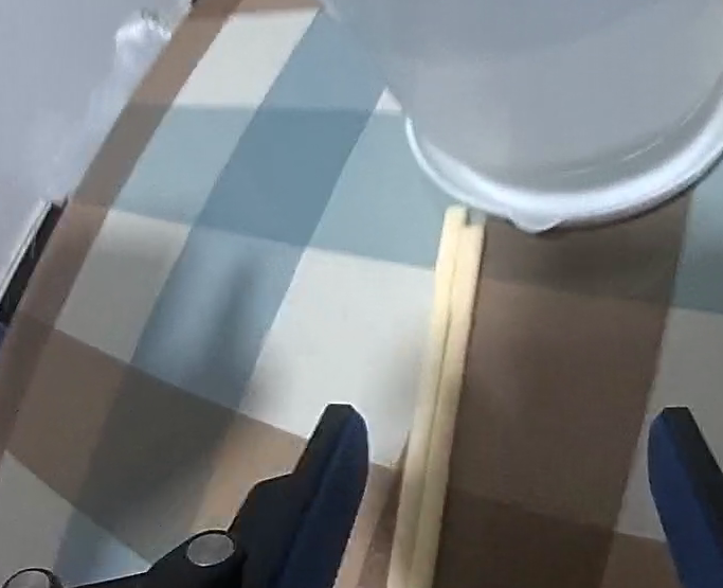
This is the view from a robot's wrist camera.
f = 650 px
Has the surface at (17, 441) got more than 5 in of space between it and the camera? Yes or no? yes
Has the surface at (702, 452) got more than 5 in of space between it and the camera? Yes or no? no
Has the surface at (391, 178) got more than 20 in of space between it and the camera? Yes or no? no
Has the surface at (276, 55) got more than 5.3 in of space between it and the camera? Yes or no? yes
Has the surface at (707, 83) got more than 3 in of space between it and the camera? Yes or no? yes
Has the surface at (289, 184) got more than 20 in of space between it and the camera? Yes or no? no
